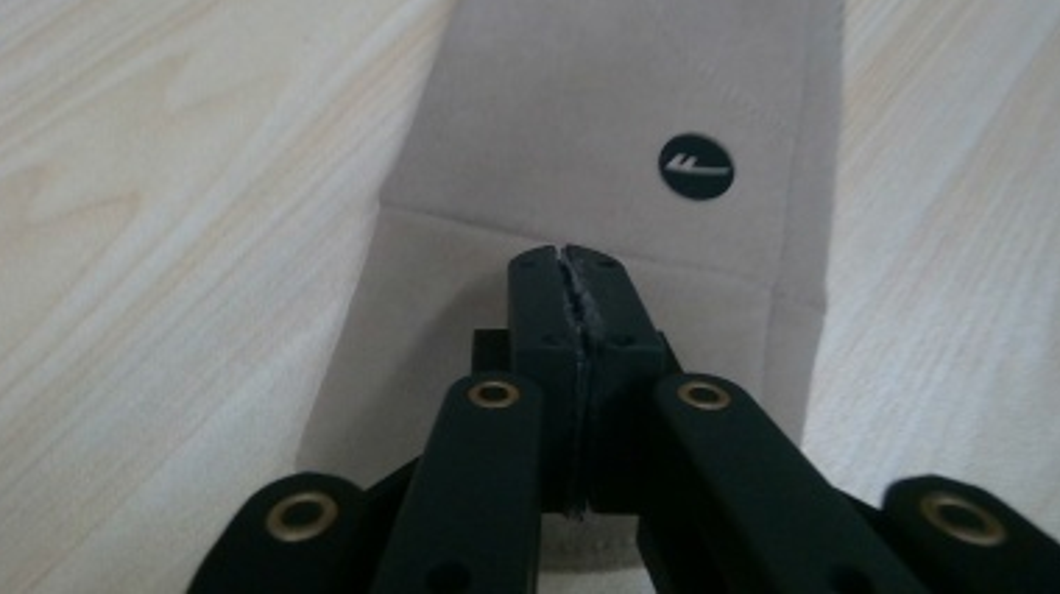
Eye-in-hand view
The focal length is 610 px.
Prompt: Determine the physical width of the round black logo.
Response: 15 mm

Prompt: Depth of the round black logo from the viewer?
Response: 123 mm

